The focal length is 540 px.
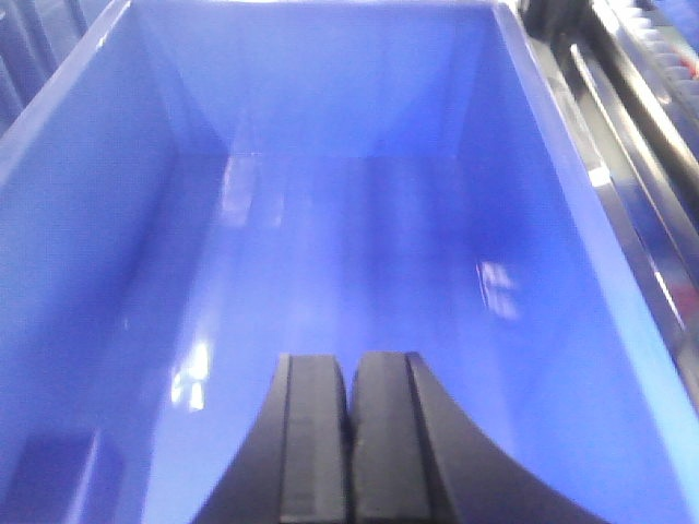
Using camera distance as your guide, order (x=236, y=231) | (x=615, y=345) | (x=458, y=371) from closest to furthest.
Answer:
(x=615, y=345) → (x=458, y=371) → (x=236, y=231)

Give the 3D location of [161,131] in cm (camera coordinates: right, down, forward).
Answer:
(-19.0, -11.5, 54.9)

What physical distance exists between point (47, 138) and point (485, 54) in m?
0.376

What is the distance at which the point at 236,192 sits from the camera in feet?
1.842

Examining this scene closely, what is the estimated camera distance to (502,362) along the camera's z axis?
1.338ft

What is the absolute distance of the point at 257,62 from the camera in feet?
1.780

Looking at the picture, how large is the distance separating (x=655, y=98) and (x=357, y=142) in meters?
0.387

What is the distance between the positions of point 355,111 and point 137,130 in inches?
8.63

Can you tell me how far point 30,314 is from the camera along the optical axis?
0.337 meters

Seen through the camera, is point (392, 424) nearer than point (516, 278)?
Yes

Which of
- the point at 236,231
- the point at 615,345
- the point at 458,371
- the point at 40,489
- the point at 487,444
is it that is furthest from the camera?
the point at 236,231

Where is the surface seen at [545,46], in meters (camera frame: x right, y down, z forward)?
(0.317, -0.322, 0.879)

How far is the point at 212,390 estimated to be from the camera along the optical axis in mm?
397

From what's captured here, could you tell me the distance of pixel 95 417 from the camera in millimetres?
382

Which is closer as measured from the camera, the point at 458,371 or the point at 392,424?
the point at 392,424

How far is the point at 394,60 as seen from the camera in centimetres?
54.2

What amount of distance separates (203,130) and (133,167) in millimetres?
120

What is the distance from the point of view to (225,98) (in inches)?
22.29

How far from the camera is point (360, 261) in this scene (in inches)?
19.51

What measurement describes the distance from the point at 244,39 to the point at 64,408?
361 mm

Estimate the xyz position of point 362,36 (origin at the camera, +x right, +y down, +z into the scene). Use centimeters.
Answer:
(1.3, -20.3, 52.7)

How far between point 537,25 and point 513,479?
0.928m

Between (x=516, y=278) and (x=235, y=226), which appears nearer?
(x=516, y=278)
